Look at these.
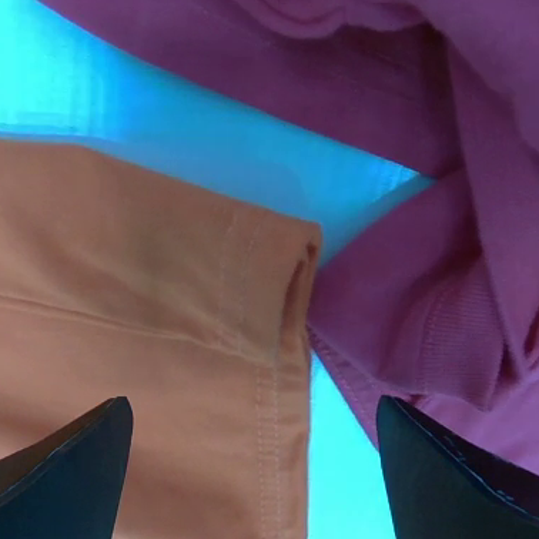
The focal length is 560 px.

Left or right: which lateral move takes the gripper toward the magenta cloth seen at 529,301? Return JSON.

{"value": "right"}

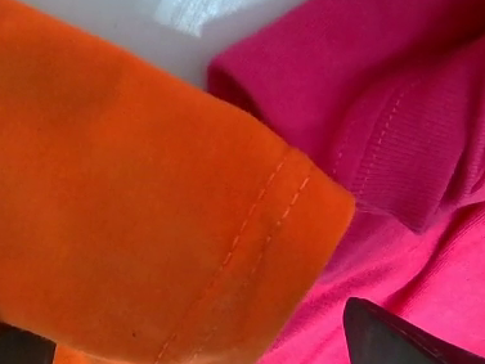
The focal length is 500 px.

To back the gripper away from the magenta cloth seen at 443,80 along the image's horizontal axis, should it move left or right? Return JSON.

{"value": "left"}

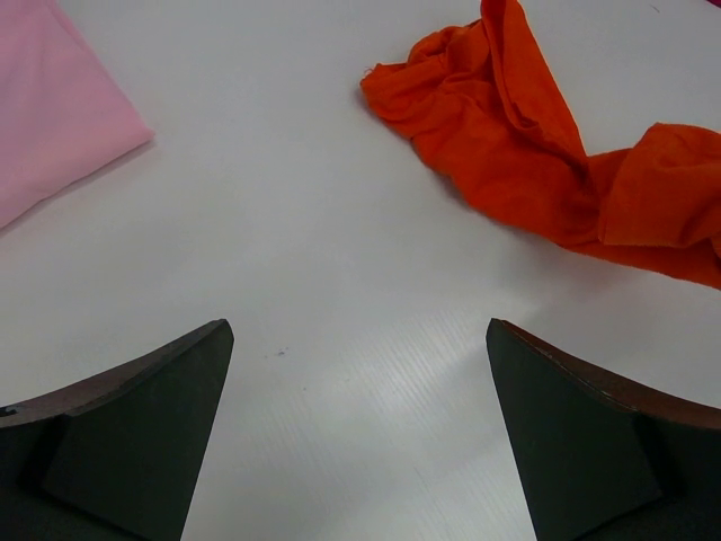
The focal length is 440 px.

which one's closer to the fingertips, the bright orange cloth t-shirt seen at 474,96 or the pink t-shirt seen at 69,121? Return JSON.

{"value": "bright orange cloth t-shirt"}

